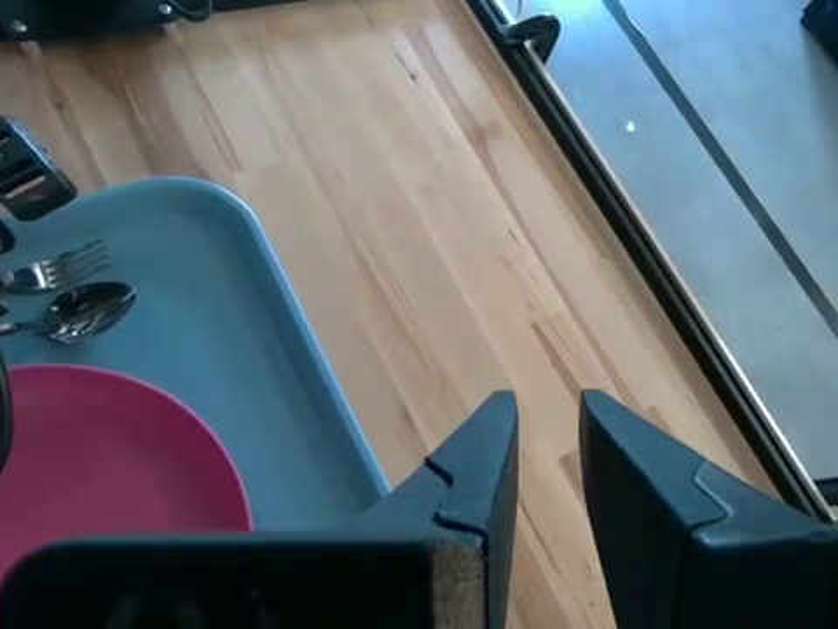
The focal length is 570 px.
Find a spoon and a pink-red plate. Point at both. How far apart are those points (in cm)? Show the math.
Spoon: pixel (91, 306), depth ≈ 39.2 cm
Pink-red plate: pixel (117, 470), depth ≈ 36.9 cm
Difference across the image ≈ 11.4 cm
Depth difference = 39.2 - 36.9 = 2.3 cm
Straight-line distance = sqrt(difference across the image^2 + depth difference^2) = sqrt(11.4^2 + 2.3^2) = 11.6 cm
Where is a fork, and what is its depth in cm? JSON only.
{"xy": [53, 273], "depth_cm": 40.2}
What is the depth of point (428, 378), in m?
0.47
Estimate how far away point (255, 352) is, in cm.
42.9
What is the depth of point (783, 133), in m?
2.17
